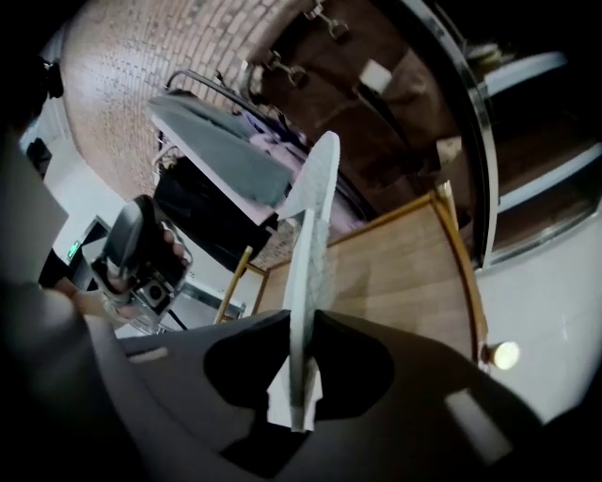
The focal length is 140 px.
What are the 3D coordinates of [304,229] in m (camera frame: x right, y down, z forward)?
(0.001, -0.008, 0.105)

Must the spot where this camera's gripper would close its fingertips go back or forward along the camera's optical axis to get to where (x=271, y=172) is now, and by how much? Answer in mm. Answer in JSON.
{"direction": "forward", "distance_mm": 185}

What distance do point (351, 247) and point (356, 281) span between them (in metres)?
0.084

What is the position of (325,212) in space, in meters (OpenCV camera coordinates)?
(0.017, -0.021, 0.106)

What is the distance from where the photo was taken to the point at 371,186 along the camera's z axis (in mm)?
314

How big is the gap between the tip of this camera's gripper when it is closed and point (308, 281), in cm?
2.7

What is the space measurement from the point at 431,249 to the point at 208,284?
6.707 feet

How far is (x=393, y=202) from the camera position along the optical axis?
31.5 cm

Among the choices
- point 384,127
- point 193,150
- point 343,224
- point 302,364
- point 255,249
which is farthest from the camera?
point 255,249

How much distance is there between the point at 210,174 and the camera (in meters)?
0.326

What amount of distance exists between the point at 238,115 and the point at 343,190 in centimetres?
44.9

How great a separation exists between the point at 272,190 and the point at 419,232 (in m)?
0.313

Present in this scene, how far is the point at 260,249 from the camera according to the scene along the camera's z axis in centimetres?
72.9

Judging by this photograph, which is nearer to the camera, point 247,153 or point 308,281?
point 308,281

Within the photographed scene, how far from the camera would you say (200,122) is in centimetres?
22.7

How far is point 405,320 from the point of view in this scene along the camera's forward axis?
16.3cm

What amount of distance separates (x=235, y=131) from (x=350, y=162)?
371 millimetres

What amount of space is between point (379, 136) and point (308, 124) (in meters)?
0.138

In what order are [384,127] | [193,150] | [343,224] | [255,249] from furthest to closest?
[255,249] → [343,224] → [193,150] → [384,127]

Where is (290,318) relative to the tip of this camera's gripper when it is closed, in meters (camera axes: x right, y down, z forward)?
(-0.002, 0.001, -0.015)

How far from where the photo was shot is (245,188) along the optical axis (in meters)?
0.328

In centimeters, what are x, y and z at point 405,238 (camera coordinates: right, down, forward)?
(18.7, -0.3, 22.6)

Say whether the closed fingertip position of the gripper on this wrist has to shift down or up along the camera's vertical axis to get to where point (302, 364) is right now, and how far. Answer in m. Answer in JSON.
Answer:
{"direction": "down", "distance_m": 0.034}

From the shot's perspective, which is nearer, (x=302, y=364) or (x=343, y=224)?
(x=302, y=364)

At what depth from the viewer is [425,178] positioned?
0.734 feet

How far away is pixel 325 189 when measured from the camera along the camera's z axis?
109 mm

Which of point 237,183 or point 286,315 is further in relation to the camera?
point 237,183
